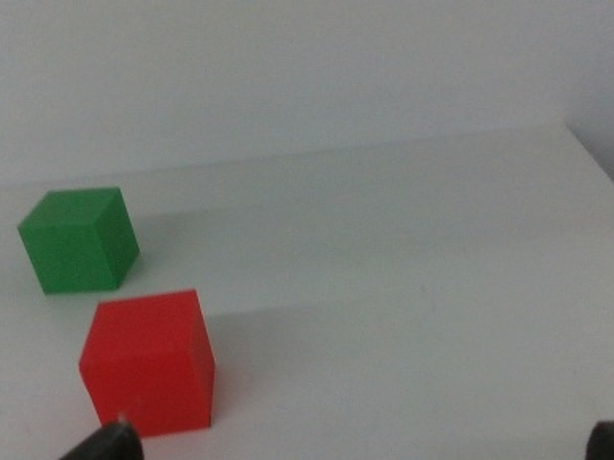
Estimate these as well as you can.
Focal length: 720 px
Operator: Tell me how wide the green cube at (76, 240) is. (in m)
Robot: 0.072
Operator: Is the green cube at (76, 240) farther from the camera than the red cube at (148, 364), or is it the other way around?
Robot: green cube
